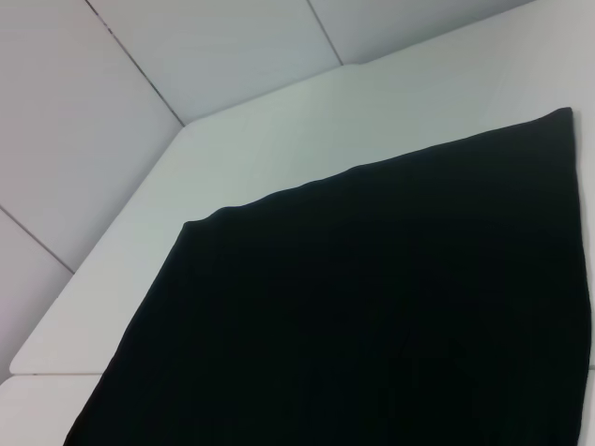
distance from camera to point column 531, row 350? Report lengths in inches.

15.4 inches

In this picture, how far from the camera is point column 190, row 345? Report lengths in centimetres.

61.1 centimetres

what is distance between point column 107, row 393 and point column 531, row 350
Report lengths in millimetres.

450 millimetres

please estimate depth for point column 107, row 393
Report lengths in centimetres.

63.0 centimetres

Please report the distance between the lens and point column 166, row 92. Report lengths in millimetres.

1125 millimetres

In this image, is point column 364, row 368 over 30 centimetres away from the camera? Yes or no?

yes

